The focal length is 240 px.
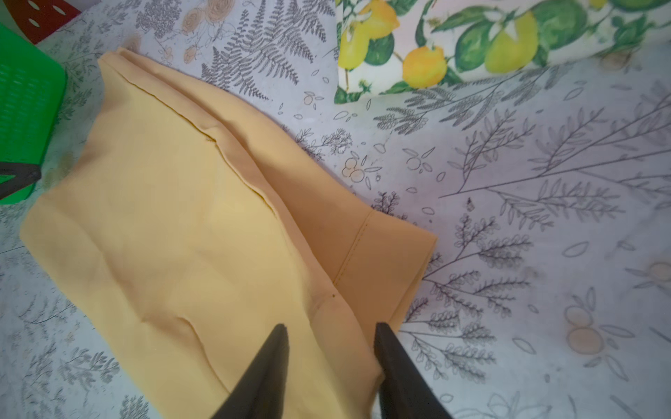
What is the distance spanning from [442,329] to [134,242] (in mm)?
282

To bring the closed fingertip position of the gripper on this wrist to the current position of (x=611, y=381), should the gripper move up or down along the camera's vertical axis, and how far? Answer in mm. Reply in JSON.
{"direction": "down", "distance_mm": 25}

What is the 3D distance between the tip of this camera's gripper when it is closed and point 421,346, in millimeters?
72

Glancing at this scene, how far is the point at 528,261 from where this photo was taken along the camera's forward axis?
0.124m

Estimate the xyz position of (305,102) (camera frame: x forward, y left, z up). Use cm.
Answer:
(18.9, 2.1, 7.7)

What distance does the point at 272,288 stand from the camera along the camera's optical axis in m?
0.171

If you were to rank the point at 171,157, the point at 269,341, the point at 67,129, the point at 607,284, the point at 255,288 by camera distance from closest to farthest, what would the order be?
the point at 269,341 → the point at 607,284 → the point at 255,288 → the point at 171,157 → the point at 67,129

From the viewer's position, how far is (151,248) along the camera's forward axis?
22.5cm

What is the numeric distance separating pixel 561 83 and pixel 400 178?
9.7 centimetres

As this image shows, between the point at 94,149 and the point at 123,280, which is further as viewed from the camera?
the point at 94,149

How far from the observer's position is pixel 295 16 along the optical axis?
0.675ft

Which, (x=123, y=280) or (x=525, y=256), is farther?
(x=123, y=280)

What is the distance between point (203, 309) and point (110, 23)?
395 millimetres

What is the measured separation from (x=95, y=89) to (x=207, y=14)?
0.199m

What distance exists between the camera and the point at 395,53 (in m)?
0.136

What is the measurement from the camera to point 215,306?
0.188 metres

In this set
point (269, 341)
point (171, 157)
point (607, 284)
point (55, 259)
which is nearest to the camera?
point (269, 341)

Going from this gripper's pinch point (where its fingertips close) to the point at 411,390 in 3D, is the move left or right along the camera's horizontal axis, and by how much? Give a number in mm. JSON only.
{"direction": "right", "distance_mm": 21}

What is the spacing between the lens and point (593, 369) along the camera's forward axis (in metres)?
0.110

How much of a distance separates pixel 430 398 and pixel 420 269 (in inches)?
3.35

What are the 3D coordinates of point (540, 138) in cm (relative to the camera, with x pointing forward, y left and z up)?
(13.0, -11.6, 3.5)

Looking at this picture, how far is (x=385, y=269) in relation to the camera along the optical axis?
0.145 m

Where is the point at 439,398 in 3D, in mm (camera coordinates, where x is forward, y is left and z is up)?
(130, -60, -100)

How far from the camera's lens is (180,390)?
0.189 metres

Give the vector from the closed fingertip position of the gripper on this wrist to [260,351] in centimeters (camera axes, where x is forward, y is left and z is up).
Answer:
(-1.7, 2.4, 0.5)

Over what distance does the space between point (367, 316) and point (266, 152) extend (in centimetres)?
13.4

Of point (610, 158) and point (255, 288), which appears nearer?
point (610, 158)
